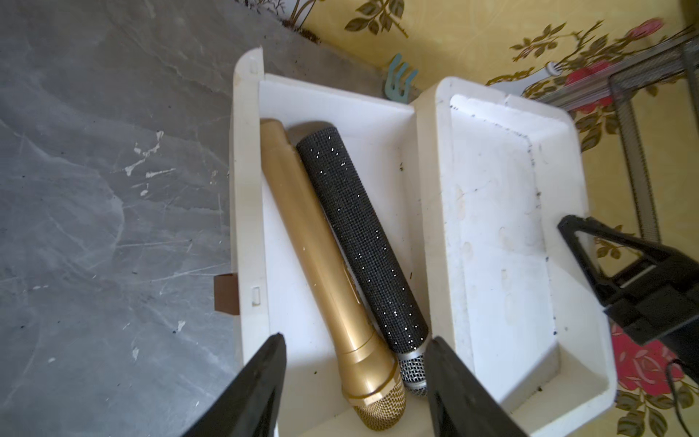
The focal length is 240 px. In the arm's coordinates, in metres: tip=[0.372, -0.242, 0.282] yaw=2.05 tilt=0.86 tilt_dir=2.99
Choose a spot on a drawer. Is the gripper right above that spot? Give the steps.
Drawer: pixel (246, 189)
Going straight down, the gripper lands at: (271, 308)
Error right in the image ≈ -0.032 m
Error up in the image ≈ 0.068 m
Image right, in the arm's axes = (cos(yaw), sin(yaw)) = (cos(2.05), sin(2.05)) = (-0.461, 0.887)
Image up, in the arm's axes = (-sin(yaw), cos(yaw)) = (-0.887, -0.461)
Move = error right × image right + error up × image up = -0.032 × (-0.461, 0.887) + 0.068 × (-0.887, -0.461) = (-0.046, -0.060) m
New position = tip + move = (0.372, -0.242) + (-0.046, -0.060) = (0.326, -0.302) m
Length of the move = √((-0.046)² + (-0.060)²) = 0.076 m
Lined up (within 0.02 m)? 0.076 ≥ 0.02, so no
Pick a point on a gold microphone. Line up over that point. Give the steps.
Gold microphone: pixel (321, 242)
Going straight down, the gripper lands at: (271, 308)
Error right in the image ≈ 0.027 m
Error up in the image ≈ 0.046 m
Image right, in the arm's axes = (cos(yaw), sin(yaw)) = (cos(2.05), sin(2.05)) = (-0.461, 0.887)
Image up, in the arm's axes = (-sin(yaw), cos(yaw)) = (-0.887, -0.461)
Move = error right × image right + error up × image up = 0.027 × (-0.461, 0.887) + 0.046 × (-0.887, -0.461) = (-0.053, 0.003) m
New position = tip + move = (0.372, -0.242) + (-0.053, 0.003) = (0.319, -0.239) m
Length of the move = √((-0.053)² + 0.003²) = 0.053 m
Lined up already (within 0.02 m)? 0.053 ≥ 0.02, so no
